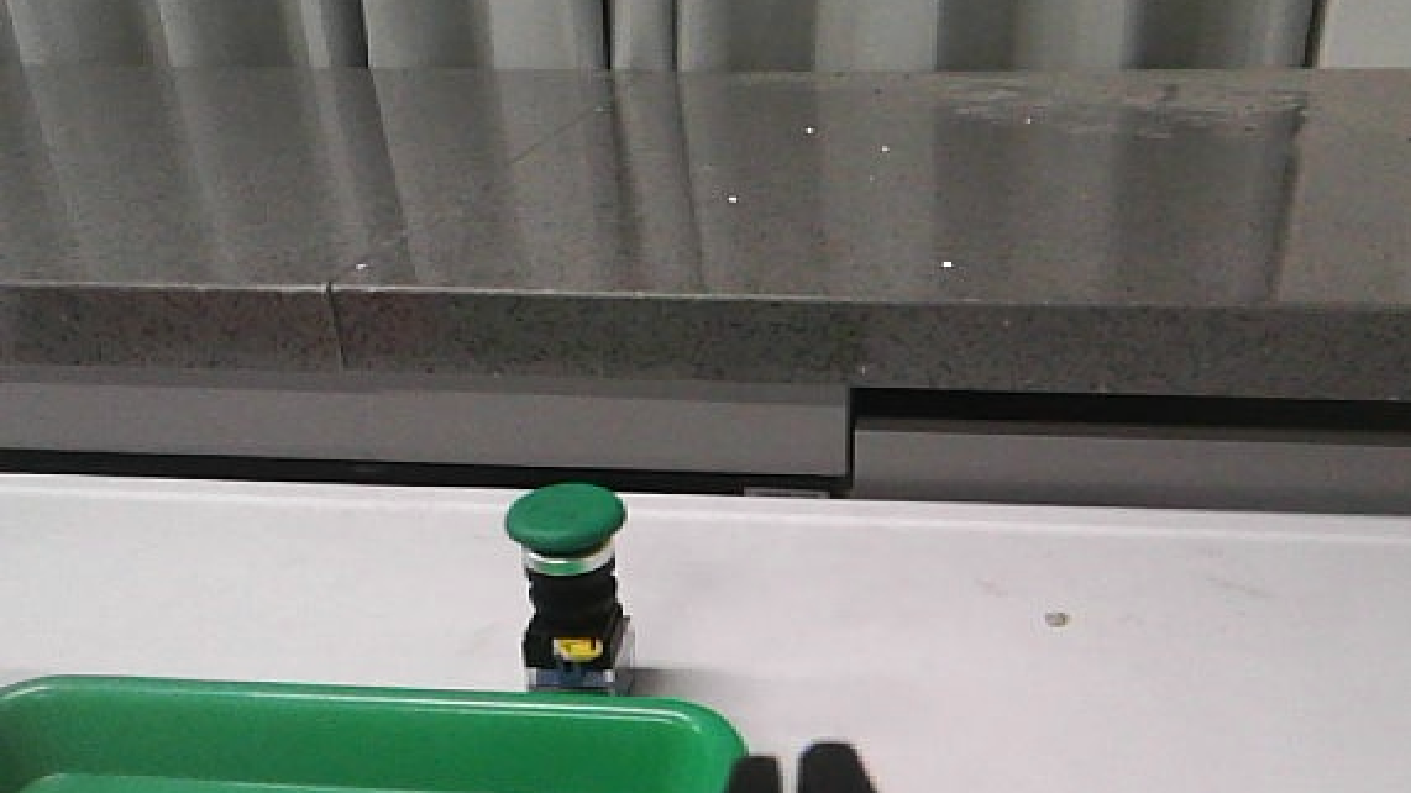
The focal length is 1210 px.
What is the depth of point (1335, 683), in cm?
42.8
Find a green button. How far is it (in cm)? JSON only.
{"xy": [562, 520], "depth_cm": 38.3}
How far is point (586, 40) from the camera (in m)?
1.155
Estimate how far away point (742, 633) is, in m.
0.461
